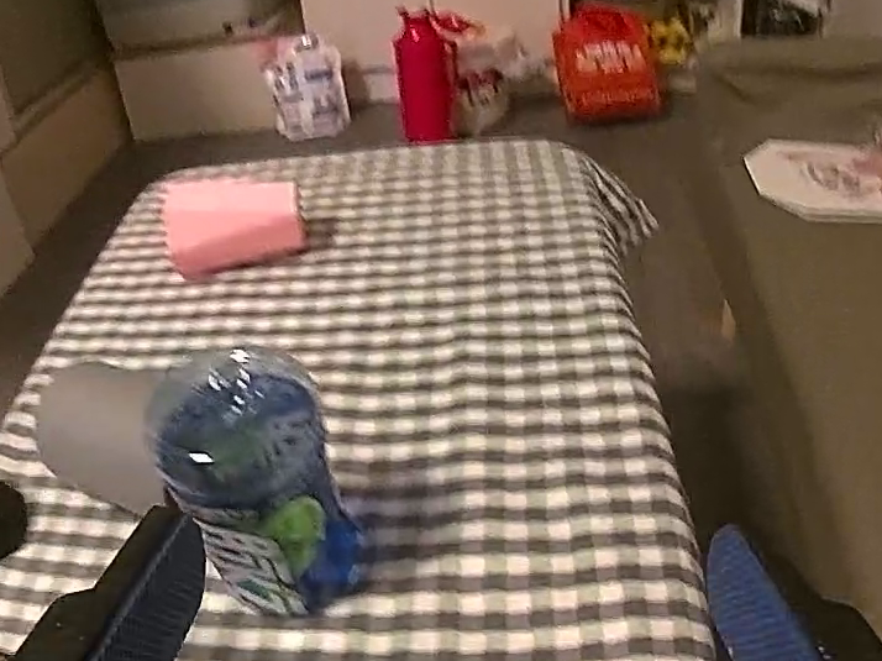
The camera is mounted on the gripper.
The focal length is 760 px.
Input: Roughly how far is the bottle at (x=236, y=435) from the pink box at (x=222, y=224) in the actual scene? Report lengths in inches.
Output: About 10.8 inches.
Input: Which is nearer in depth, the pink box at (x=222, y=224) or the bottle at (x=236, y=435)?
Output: The bottle.
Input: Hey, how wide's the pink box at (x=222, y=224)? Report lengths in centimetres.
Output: About 6.0 centimetres.
